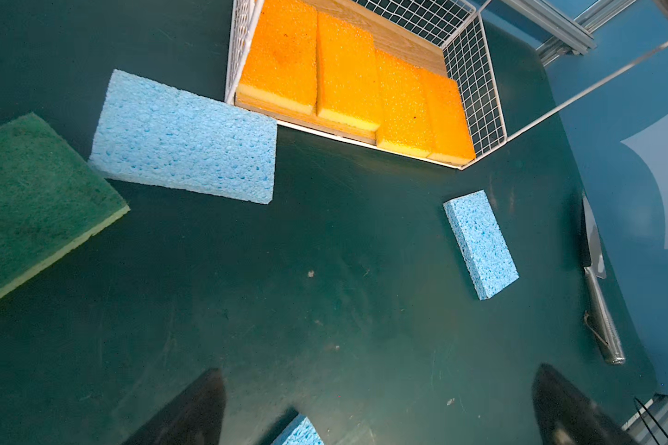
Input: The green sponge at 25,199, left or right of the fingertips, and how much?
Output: left by 0.202 m
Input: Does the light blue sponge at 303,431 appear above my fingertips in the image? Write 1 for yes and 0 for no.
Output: 0
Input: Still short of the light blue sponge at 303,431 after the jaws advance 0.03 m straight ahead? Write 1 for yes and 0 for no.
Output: 1
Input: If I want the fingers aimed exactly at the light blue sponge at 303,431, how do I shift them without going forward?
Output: left by 0.054 m; down by 0.149 m
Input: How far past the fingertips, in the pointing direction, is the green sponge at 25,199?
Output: 0.094 m
